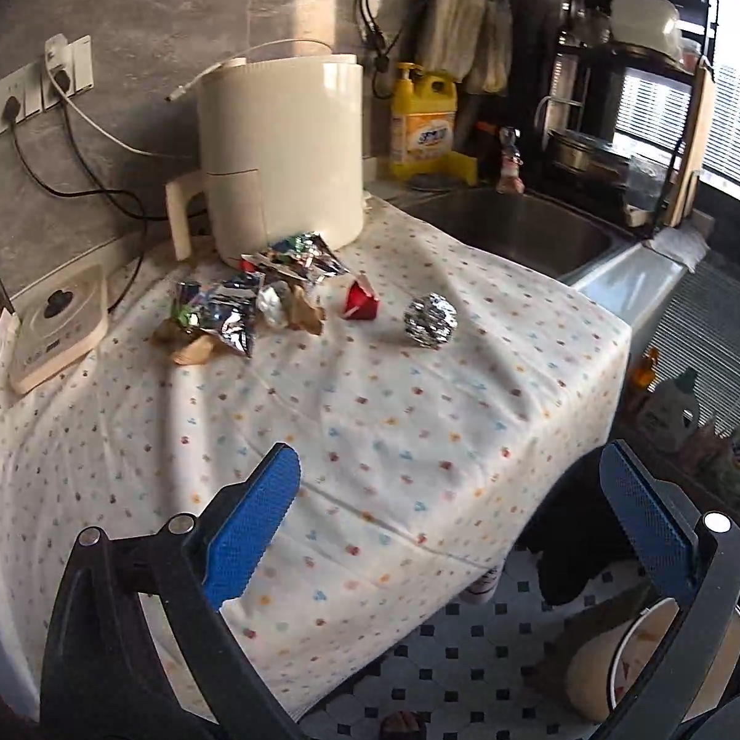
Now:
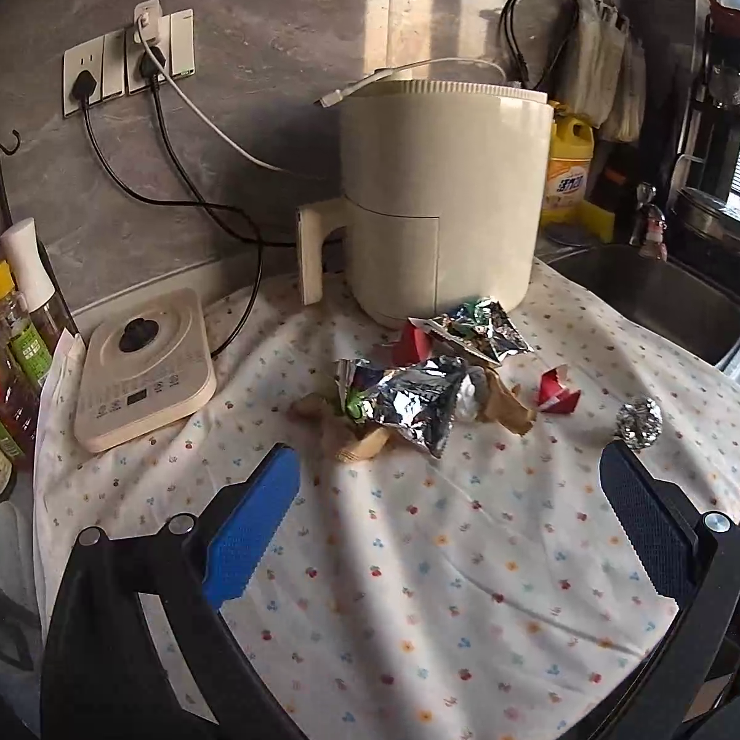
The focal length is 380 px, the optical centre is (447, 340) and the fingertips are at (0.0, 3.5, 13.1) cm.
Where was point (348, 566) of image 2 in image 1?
[167, 438]
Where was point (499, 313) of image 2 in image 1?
[319, 243]
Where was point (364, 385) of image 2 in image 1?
[189, 300]
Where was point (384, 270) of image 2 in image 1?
[225, 221]
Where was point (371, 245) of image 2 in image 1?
[216, 202]
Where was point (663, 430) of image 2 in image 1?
[462, 326]
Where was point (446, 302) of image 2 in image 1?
[275, 240]
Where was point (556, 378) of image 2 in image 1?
[361, 290]
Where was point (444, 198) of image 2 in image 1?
[266, 156]
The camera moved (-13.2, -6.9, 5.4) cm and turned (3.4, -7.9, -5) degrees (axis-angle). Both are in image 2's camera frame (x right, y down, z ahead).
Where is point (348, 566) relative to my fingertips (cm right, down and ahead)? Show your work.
In image 1: (167, 438)
Lens distortion: too large to triangulate
Depth by eye ~ 20.5 cm
Right of the camera ~ -6.4 cm
Down from the camera ~ 14.5 cm
From the fingertips = (right, down, depth) - fingertips = (-6.4, 14.5, 20.5) - (0.0, 3.5, 13.1) = (-6.4, 11.0, 7.4) cm
Would closing now pinch that exact spot? no
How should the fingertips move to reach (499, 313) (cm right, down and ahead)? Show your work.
In image 1: (319, 243)
Lens distortion: too large to triangulate
Depth by eye ~ 37.6 cm
Right of the camera = (x - centre x) * depth / focal length = (499 - 447) * 37.6 / 380 = 5.1 cm
Down from the camera = (y - centre y) * depth / focal length = (313 - 340) * 37.6 / 380 = -2.7 cm
From the fingertips = (right, down, depth) - fingertips = (5.1, -2.7, 37.6) - (0.0, 3.5, 13.1) = (5.1, -6.2, 24.5) cm
Would closing now pinch that exact spot? no
